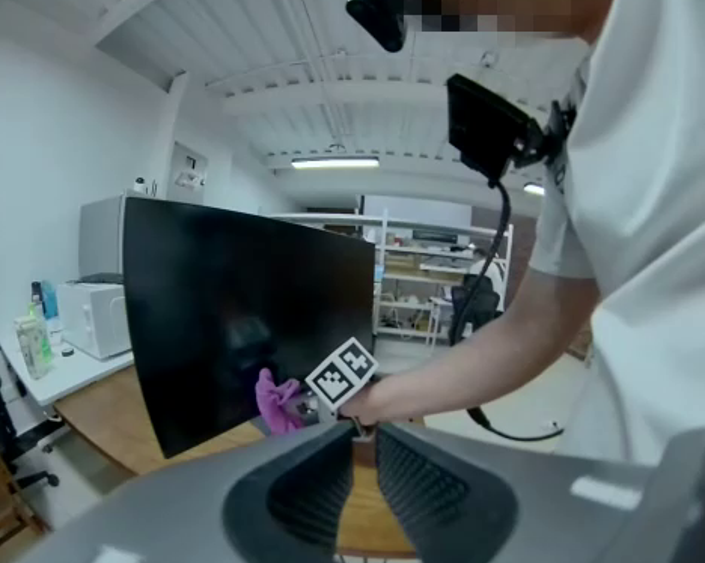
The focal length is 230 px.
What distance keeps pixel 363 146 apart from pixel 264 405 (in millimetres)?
3471

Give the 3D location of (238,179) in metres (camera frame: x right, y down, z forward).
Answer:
(-1.483, -1.375, 2.762)

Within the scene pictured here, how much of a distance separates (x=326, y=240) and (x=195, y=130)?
2.247 meters

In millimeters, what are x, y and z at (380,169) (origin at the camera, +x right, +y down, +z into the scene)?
(435, -1784, 3474)

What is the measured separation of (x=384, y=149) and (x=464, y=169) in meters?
1.199

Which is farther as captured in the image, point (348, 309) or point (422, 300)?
point (422, 300)

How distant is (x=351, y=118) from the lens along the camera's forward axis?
239.1 centimetres

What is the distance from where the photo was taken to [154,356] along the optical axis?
0.226 metres

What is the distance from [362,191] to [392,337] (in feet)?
7.945

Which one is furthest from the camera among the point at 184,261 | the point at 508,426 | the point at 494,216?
the point at 494,216

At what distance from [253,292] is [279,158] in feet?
12.374

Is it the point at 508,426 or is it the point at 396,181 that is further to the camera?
the point at 396,181

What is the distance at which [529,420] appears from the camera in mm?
1330

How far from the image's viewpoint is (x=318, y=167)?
3697mm

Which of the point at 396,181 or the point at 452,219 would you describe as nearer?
the point at 396,181

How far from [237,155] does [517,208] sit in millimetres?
4244

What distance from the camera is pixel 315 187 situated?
3.768m

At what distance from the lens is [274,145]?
10.123ft

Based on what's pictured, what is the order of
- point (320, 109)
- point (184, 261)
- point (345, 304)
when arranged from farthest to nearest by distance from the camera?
1. point (320, 109)
2. point (345, 304)
3. point (184, 261)

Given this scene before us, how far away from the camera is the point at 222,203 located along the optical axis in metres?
2.254

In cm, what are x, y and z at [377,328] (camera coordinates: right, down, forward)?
(34.0, 64.2, 302.4)

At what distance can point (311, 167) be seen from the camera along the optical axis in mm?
3720

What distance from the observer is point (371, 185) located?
3.608 metres
